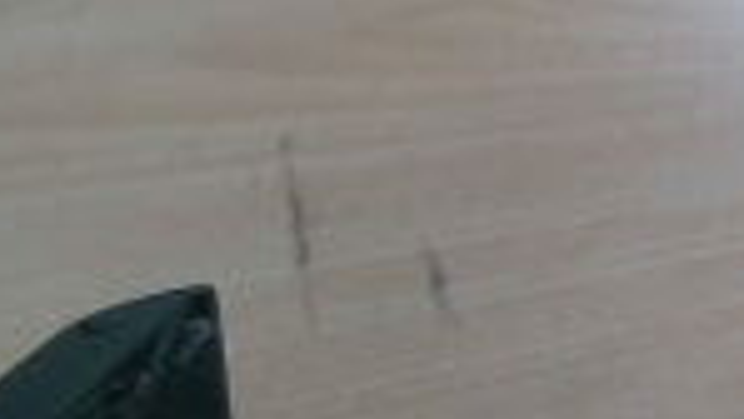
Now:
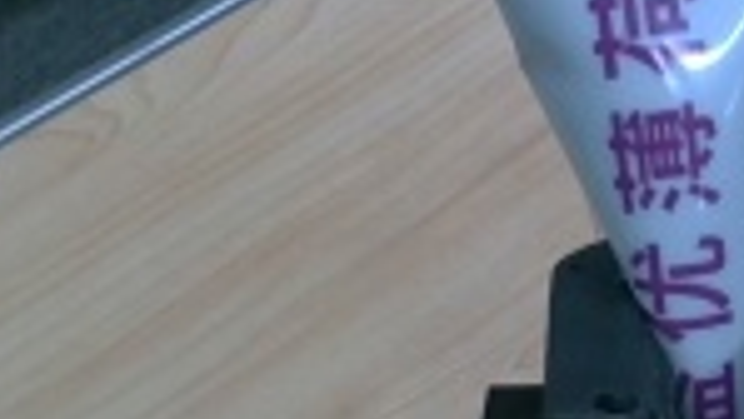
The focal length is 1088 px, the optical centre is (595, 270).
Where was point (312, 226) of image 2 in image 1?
out of view
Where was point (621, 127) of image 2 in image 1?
moved
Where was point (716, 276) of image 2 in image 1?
moved
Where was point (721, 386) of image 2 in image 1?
moved
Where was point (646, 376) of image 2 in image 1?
on the gripper
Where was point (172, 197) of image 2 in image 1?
out of view
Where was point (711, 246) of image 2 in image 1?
moved
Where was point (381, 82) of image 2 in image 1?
out of view
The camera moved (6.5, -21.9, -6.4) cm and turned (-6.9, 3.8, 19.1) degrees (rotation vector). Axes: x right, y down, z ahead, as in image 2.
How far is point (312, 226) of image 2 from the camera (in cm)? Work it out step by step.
Same point in image 1: out of view, so can't triangulate
Estimated depth ≈ 36.5 cm
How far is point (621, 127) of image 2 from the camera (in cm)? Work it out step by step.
Same point in image 1: it moved, so can't triangulate
Estimated depth ≈ 8.2 cm
